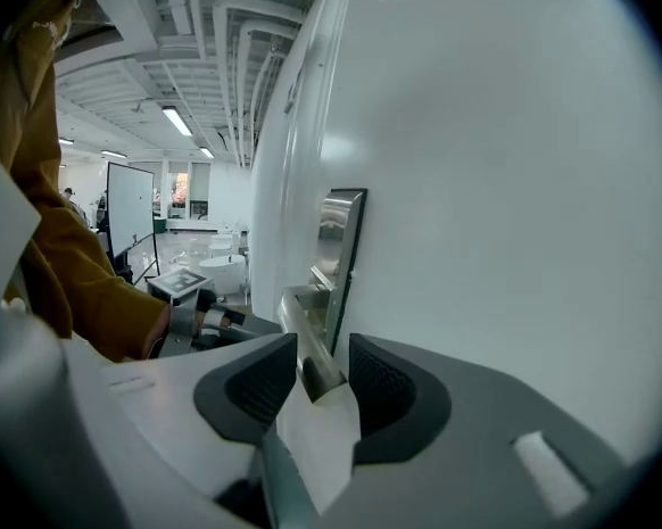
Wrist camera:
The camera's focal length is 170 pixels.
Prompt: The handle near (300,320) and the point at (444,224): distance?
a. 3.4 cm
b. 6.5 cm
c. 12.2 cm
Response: c

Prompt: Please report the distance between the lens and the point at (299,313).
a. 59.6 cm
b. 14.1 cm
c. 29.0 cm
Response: b

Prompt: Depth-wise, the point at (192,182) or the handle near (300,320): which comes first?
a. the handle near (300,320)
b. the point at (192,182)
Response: a

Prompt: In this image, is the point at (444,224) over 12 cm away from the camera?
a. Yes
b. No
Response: b

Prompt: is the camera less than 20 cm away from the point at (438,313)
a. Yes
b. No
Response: a

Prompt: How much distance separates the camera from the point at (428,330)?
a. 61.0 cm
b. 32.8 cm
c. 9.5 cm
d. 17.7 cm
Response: c

